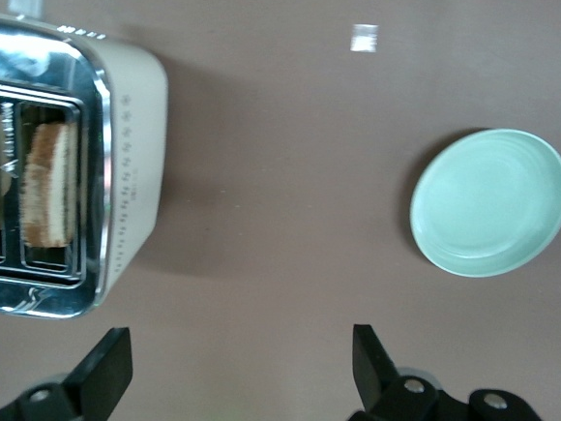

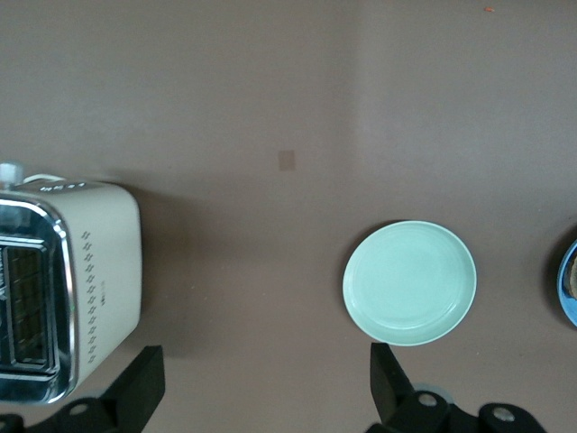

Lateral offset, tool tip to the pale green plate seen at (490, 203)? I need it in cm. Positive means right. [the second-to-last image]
30.1
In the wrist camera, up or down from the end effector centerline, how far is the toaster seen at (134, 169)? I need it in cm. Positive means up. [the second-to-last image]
6.7
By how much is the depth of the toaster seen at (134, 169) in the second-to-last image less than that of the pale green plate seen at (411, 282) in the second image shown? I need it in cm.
19.1
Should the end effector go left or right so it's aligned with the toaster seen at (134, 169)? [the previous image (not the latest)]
left
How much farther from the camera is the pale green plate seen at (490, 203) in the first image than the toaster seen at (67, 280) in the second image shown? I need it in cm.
11.0
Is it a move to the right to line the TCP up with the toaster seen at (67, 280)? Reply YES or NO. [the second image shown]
NO
